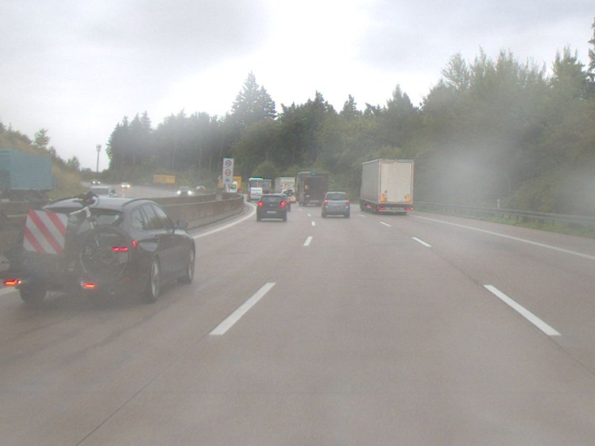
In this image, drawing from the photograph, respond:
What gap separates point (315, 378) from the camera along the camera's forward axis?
7704 mm

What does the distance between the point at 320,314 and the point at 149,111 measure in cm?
320

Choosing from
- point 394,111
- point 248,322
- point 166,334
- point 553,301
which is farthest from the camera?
point 394,111

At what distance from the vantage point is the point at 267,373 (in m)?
8.10

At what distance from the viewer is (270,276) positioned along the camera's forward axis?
1727 cm

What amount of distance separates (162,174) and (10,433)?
16.6 feet

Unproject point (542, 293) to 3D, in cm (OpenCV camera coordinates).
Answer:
(378, 105, 1406)

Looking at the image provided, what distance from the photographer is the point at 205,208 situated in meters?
10.8

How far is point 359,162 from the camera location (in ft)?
222

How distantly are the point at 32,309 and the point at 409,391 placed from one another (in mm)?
4979

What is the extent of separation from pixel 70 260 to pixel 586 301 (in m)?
7.17

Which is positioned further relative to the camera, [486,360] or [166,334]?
[166,334]

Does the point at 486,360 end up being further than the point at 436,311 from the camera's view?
No

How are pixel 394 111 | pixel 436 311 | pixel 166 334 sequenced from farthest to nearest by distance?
1. pixel 394 111
2. pixel 436 311
3. pixel 166 334

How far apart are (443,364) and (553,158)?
196 feet

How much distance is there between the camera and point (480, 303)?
42.6 feet

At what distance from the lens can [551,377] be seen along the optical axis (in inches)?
300

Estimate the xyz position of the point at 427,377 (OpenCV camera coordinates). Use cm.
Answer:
(108, 124, 774)

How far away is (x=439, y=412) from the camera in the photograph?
6503 mm

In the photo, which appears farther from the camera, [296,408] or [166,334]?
[166,334]

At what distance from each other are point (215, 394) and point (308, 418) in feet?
3.15

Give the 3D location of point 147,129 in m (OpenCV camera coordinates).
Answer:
(-1.67, -1.00, 10.68)

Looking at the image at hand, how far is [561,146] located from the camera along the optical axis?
63743 millimetres
